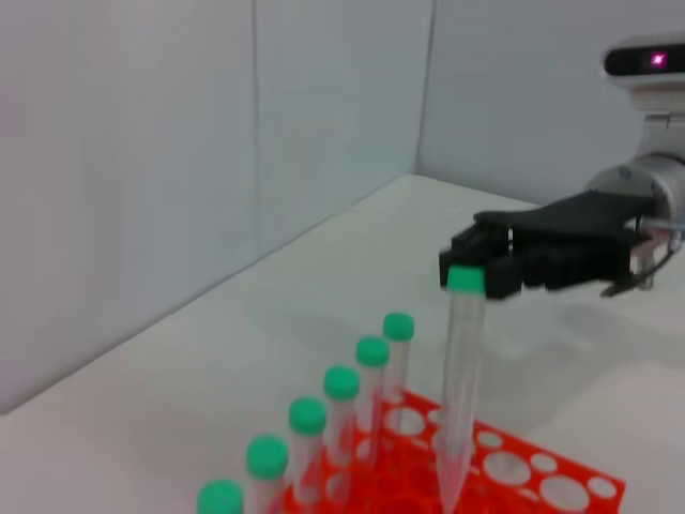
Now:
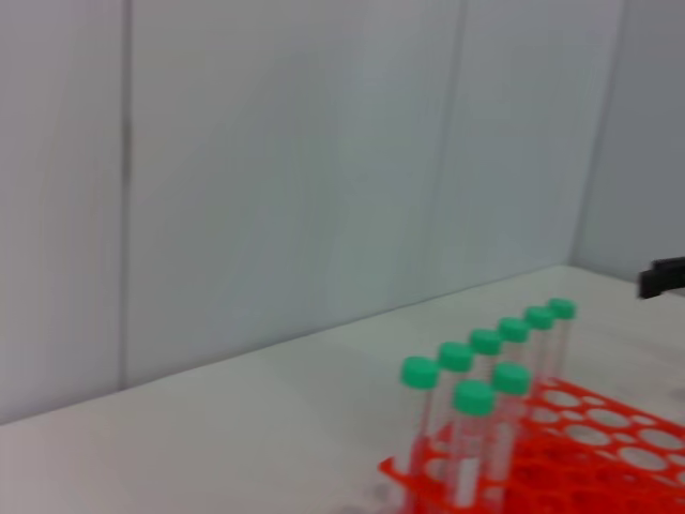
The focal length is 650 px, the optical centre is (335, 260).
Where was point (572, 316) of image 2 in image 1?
[410, 336]
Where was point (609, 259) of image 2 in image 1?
[454, 164]
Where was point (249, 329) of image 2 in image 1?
[45, 356]
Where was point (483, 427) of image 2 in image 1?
out of view
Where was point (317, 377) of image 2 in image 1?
[136, 405]
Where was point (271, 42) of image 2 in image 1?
out of view
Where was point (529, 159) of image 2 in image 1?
[363, 73]
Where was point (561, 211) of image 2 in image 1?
[403, 119]
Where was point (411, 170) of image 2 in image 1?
[224, 123]
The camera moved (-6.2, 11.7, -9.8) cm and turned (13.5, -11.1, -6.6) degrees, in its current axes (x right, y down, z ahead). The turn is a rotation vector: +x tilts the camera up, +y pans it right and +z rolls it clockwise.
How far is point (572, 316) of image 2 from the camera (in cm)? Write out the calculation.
In image 1: (410, 336)
Lens distortion: small
Without the rotation = (410, 336) rotated by (-13.5, 11.1, 6.6) degrees = (532, 523)
Shift in y = 523 - 316 = 207 px
Pixels from centre = 523 - 260 = 263 px
Depth = (focal length × move down - pixels from centre × move ahead) / shift = (650 × 11.7 - 263 × (-9.8)) / 207 = (7605 - (-2577.4)) / 207 = 10182.4 / 207 = 49.2 cm
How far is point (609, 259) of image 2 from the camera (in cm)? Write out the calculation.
In image 1: (454, 164)
Lens distortion: small
Without the rotation = (454, 164) rotated by (-13.5, 11.1, 6.6) degrees = (592, 340)
Shift in y = 340 - 259 = 81 px
Pixels from centre = 340 - 260 = 80 px
Depth = (focal length × move down - pixels from centre × move ahead) / shift = (650 × 11.7 - 80 × (-9.8)) / 81 = (7605 - (-784)) / 81 = 8389 / 81 = 103.6 cm
